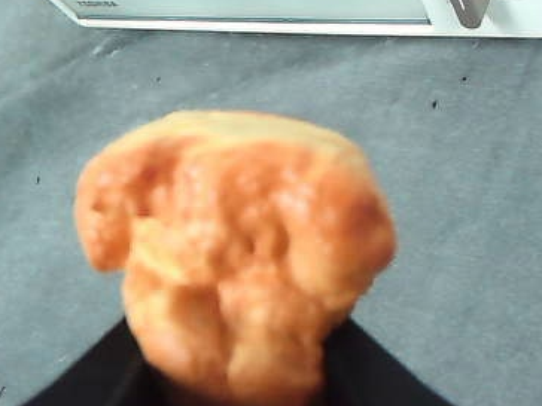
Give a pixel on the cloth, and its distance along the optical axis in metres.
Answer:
(518, 177), 0.356 metres

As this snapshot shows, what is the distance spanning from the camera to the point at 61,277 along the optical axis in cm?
46.6

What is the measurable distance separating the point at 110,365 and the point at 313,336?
2.8 centimetres

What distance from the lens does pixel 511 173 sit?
0.359 m

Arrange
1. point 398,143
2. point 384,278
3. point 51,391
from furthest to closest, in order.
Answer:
point 398,143 → point 384,278 → point 51,391

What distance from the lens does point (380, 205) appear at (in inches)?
3.64

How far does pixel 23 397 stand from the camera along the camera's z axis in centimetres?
43.8

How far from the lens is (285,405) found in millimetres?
91

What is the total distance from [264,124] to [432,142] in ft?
0.979

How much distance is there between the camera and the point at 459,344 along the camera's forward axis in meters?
0.338

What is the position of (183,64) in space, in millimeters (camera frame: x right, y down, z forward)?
(-66, -104, 497)

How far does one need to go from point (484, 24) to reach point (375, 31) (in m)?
0.069

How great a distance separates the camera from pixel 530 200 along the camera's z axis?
0.349 meters

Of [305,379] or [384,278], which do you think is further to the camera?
[384,278]

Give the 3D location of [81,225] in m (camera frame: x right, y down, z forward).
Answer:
(-0.027, 0.003, 0.095)

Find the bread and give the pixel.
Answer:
(236,253)

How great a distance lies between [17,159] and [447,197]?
0.346m

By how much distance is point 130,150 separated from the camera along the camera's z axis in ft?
0.306

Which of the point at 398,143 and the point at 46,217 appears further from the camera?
the point at 46,217
